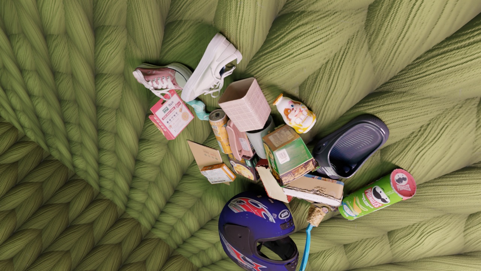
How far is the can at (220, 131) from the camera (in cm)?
108.0
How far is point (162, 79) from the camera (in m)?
0.995
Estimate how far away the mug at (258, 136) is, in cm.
97.6
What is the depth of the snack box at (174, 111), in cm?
112.5
